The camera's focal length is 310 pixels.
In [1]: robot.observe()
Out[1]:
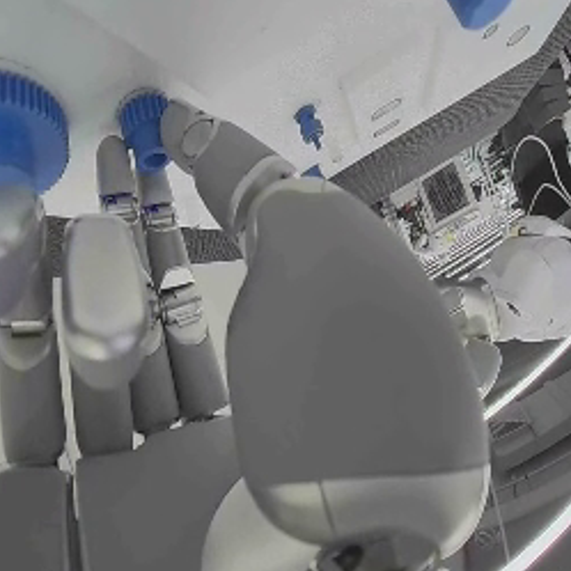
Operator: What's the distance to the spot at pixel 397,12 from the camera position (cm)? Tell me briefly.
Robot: 11.5 cm or so.
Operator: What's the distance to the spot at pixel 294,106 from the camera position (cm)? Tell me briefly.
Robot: Roughly 16.3 cm.
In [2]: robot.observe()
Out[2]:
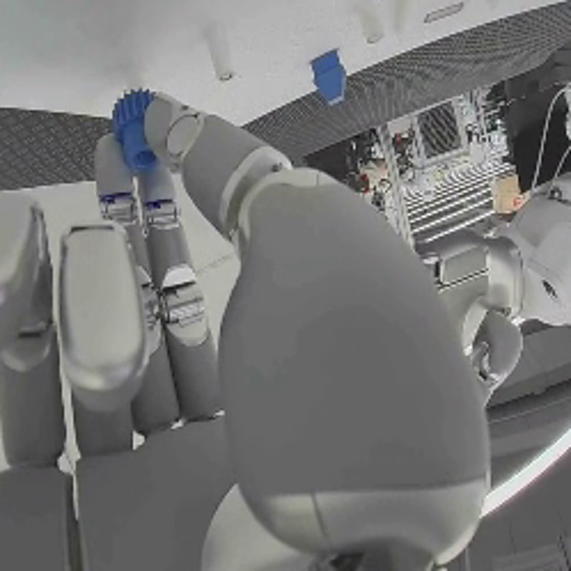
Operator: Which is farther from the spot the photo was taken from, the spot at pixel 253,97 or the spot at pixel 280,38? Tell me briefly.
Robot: Probably the spot at pixel 253,97.
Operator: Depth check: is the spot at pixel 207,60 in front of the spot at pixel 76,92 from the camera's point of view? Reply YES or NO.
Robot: NO
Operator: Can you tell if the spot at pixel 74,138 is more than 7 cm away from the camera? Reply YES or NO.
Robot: YES
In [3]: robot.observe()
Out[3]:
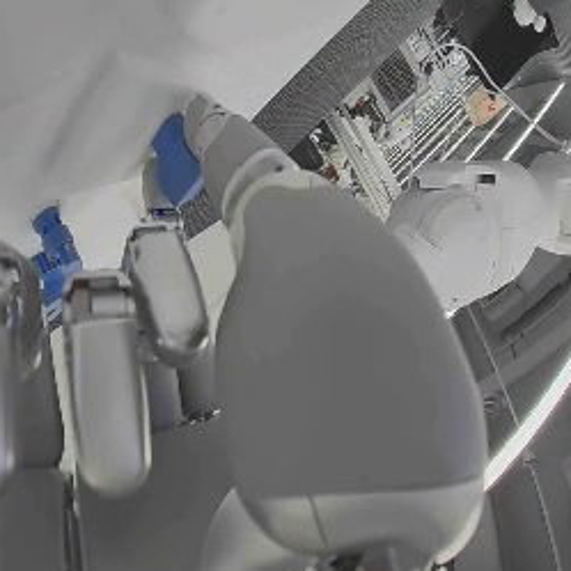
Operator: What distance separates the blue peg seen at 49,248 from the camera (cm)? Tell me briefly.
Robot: Roughly 11.2 cm.
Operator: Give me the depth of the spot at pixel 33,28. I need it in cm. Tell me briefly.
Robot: I'd say 4.0 cm.
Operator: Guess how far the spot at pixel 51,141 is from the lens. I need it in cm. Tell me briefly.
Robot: The depth is 7.6 cm.
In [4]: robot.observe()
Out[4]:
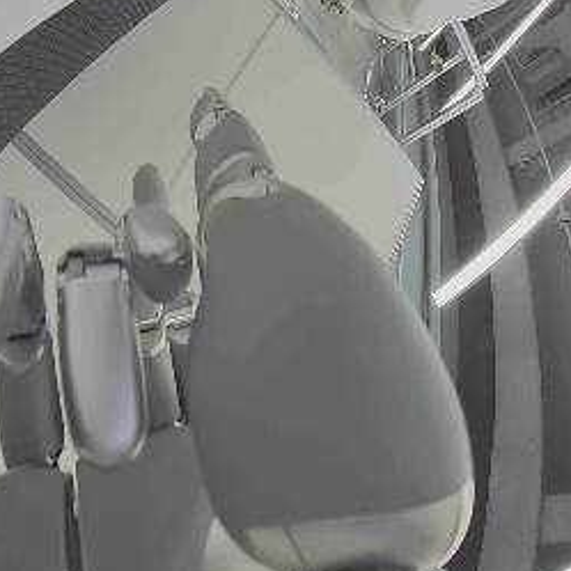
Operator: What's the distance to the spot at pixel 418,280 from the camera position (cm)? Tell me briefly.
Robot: 262.4 cm.
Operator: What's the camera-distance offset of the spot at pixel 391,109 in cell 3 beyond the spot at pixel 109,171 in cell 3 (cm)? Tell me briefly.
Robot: 259.2 cm farther.
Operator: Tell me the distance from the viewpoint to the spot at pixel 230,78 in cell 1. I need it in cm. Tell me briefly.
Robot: About 10.9 cm.
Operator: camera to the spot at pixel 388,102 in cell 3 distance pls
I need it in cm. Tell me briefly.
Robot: It's 271.0 cm away.
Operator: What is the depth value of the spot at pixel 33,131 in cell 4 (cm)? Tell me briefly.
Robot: Somewhere near 64.4 cm.
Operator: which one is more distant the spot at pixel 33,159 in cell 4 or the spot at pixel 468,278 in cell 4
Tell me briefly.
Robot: I'd go with the spot at pixel 468,278 in cell 4.
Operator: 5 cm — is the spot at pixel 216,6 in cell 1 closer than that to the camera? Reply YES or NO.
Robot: NO
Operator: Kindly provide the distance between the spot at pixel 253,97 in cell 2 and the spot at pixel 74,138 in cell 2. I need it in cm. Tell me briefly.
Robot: Roughly 12.3 cm.
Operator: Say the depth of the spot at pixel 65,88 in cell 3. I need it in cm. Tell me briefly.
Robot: The spot at pixel 65,88 in cell 3 sits about 6.2 cm away.
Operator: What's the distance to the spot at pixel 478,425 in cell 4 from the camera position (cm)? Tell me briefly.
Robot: Approximately 193.4 cm.
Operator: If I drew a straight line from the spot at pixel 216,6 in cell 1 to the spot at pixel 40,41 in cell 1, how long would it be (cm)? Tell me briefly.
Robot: Somewhere around 5.4 cm.
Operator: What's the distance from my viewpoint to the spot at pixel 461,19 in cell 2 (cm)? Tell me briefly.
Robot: About 16.1 cm.
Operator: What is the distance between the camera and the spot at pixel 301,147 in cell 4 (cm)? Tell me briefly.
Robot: 118.1 cm or so.
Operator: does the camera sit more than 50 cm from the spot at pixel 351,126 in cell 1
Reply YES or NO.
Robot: NO
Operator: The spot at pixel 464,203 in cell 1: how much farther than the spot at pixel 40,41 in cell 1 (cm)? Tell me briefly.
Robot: Looks like 276.3 cm.
